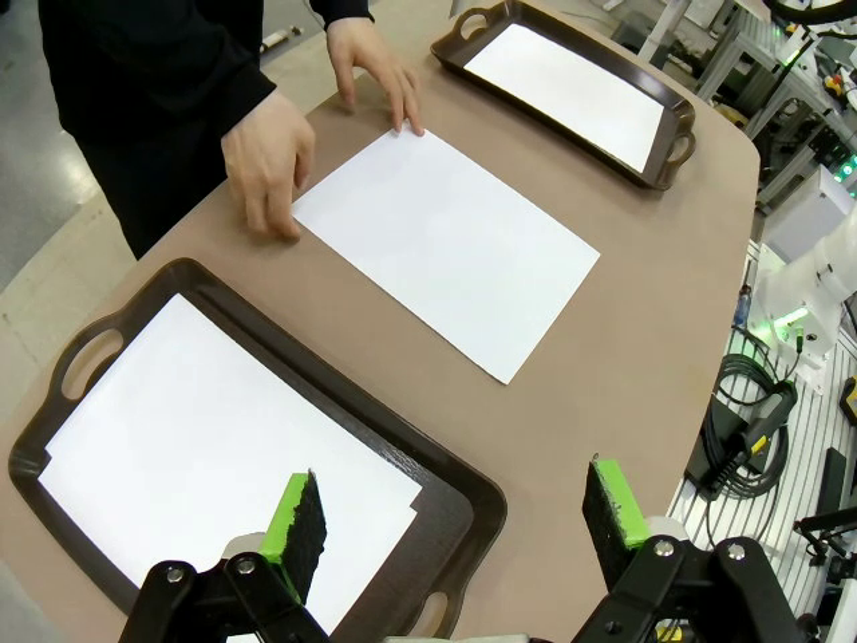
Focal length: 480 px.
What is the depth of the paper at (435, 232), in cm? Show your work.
Physical size ≈ 29.4 cm
Edge pixels: (345, 164), (553, 320)
Apparent size = √((553 − 345)² + (320 − 164)²) = 260 px
Depth = focal length × physical size / apparent size = 480 × 29.4 / 260 = 54.3 cm
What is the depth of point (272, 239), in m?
0.475
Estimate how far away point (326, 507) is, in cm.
38.9
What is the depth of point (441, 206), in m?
0.529
